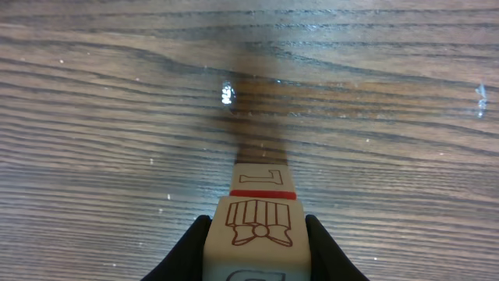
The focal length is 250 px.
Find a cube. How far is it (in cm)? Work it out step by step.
Position in the image: (257, 250)
Endpoints: (206, 238), (307, 238)
Apparent size = 307 - 206 = 101 px
Actual size: about 3.1 cm
Distance from the camera = focal length * actual size / apparent size = 250 * 3.1 / 101 = 7.7 cm
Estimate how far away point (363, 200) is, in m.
0.142
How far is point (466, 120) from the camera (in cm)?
12.8
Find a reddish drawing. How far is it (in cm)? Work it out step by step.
Position in the image: (259, 218)
Endpoints: (226, 222), (290, 223)
Apparent size = sqrt((290 - 226)^2 + (223 - 222)^2) = 64 px
Actual size: about 2.1 cm
Distance from the camera = focal length * actual size / apparent size = 250 * 2.1 / 64 = 8.2 cm
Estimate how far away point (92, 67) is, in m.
0.124
